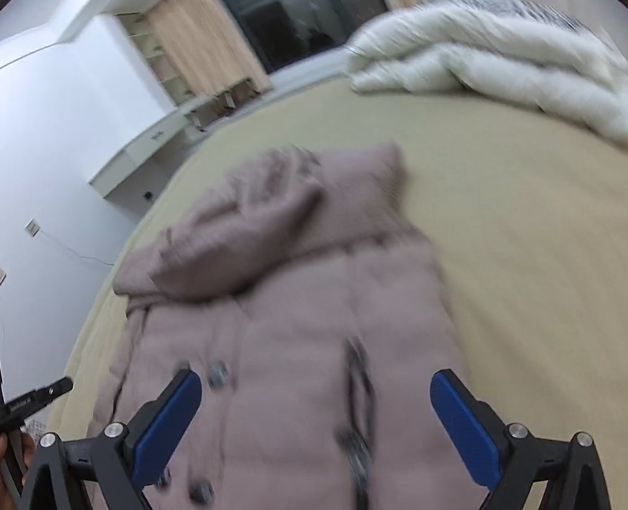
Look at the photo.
Q1. Pixel 184,73: less than 1 m from camera?
A1. no

Q2. The white desk seen at 145,157: less than 3.5 m from camera?
A2. yes

Q3. Pixel 248,87: less than 5 m from camera?
A3. yes

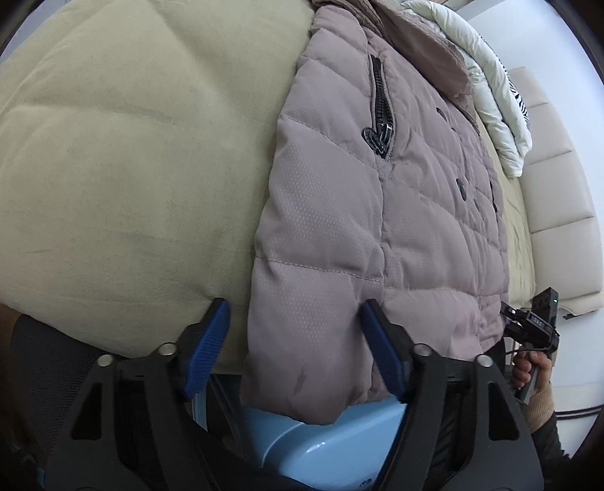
Q4. Pixel 363,363: less than 0.2 m from camera?
A4. yes

Q5. Pixel 306,374: less than 0.04 m from camera?
A5. no

Q6. Pixel 243,168: less than 0.2 m from camera?
A6. yes

